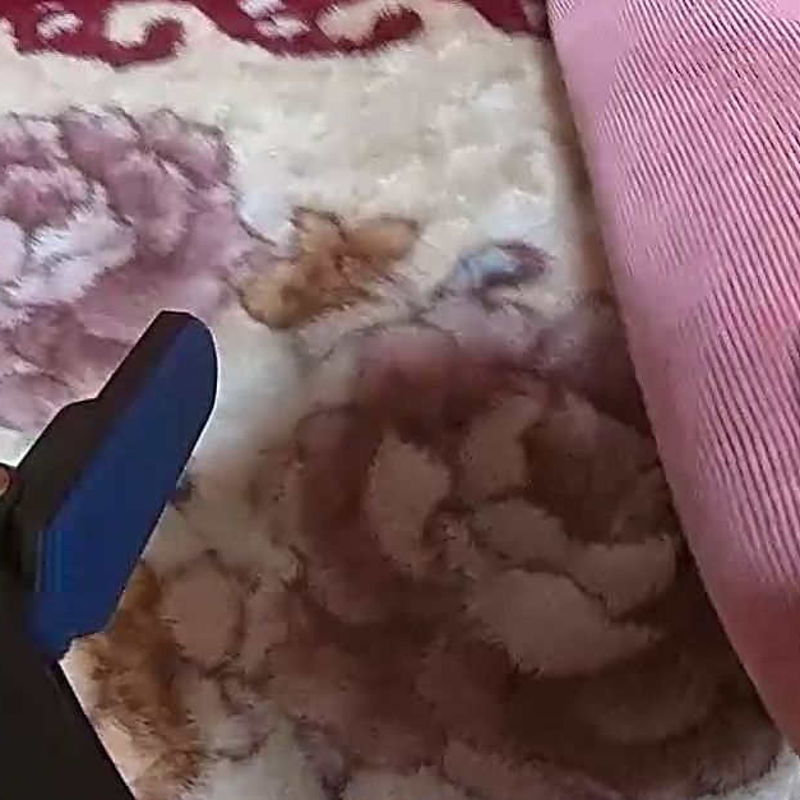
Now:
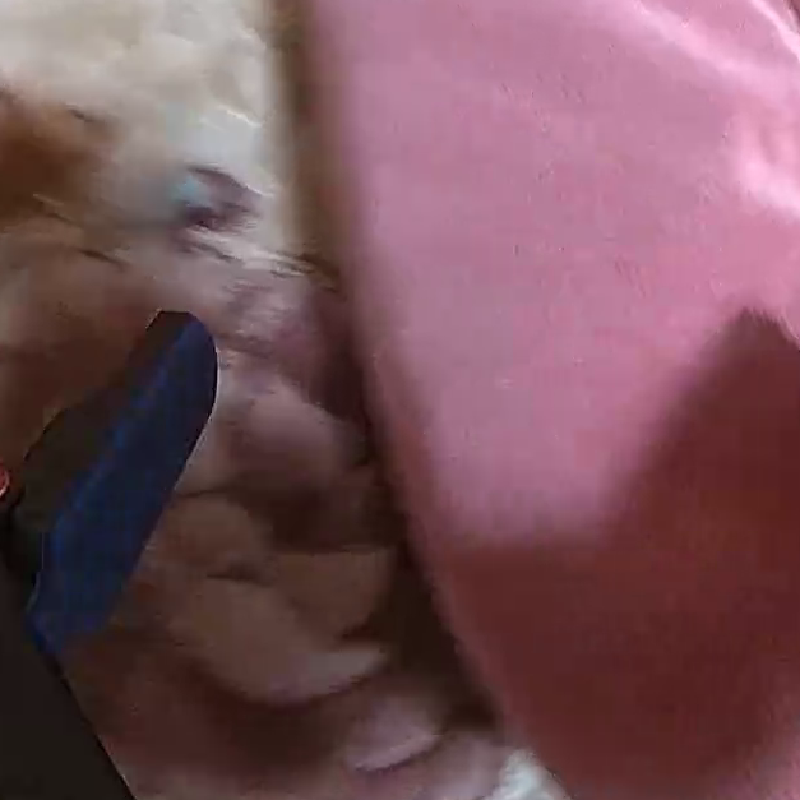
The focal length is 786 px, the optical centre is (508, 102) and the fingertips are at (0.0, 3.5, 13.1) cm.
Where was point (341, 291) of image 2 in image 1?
[618, 318]
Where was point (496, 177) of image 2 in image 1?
[711, 178]
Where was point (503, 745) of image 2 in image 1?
[773, 722]
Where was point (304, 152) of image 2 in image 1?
[586, 215]
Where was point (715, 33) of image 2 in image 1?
out of view
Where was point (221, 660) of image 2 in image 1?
[508, 643]
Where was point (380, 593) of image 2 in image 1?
[665, 576]
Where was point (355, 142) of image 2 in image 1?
[604, 182]
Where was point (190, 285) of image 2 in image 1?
[498, 334]
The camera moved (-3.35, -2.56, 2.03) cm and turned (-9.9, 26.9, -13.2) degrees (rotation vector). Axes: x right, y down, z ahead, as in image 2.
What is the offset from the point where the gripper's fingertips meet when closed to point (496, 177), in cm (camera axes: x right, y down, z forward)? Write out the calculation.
Same point in image 1: (711, 178)
Lens distortion: small
Without the rotation = (711, 178) rotated by (9.9, -26.9, 13.2) degrees = (330, 41)
Shift in x = 330 − 496 = -166 px
Pixels from centre = 330 − 508 = -178 px
Depth = (focal length × move right − pixels from centre × move ahead) / shift = (786 × (-3.35) − (-178) × 2.03) / (-166) = (-2633.1 − (-361.34)) / (-166) = -2271.76 / (-166) = 13.7 cm
Right of the camera = (x − centre x) × depth / focal length = (496 − 508) × 13.7 / 786 = -0.2 cm
Down from the camera = (y − centre y) × depth / focal length = (177 − 102) × 13.7 / 786 = 1.3 cm
Offset = (right, down, depth) − fingertips = (-0.2, 1.3, 13.7) − (0.0, 3.5, 13.1) = (-0.2, -2.2, 0.6) cm
If I closed now, would that point be between the fingertips? no
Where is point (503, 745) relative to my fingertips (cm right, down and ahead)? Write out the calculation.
Same point in image 1: (773, 722)
Lens distortion: too large to triangulate
Depth by eye ≈ 12.1 cm
Right of the camera ≈ -0.1 cm
Down from the camera ≈ 13.2 cm
Offset = (right, down, depth) − fingertips = (-0.1, 13.2, 12.1) − (0.0, 3.5, 13.1) = (-0.1, 9.7, -1.0) cm
If I closed now, would that point be between the fingertips? no
